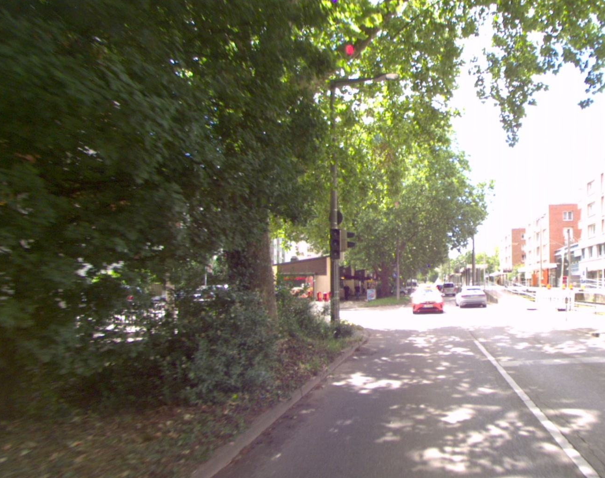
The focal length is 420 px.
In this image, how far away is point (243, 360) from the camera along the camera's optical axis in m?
6.12

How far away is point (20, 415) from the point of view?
18.4 ft

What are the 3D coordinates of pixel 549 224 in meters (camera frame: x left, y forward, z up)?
(-41.99, 64.92, 3.04)

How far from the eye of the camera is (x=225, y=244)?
537 cm

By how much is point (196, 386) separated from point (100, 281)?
5.63 ft

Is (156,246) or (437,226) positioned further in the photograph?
(437,226)

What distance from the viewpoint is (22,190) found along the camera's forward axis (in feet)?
14.0

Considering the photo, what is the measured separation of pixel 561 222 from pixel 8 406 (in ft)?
247

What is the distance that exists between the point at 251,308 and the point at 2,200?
3.03 m

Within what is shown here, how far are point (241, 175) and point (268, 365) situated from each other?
10.4 feet

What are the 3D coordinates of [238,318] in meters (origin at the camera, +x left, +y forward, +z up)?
(0.80, 6.26, -1.12)

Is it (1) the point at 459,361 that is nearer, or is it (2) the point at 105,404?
(2) the point at 105,404

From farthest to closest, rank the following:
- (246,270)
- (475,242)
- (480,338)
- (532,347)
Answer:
(475,242), (480,338), (532,347), (246,270)

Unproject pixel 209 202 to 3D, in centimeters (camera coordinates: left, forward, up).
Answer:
(83, 468, 33)

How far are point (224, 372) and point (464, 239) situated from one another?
35.1m

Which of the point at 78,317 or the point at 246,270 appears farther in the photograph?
the point at 246,270

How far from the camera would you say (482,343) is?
33.5 ft

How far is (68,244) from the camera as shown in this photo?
411cm

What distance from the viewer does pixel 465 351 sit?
9299mm

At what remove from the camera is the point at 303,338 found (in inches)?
366

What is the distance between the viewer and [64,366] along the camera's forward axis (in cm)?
419

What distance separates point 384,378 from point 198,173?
16.6 ft

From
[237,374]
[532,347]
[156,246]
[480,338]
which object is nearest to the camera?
[156,246]
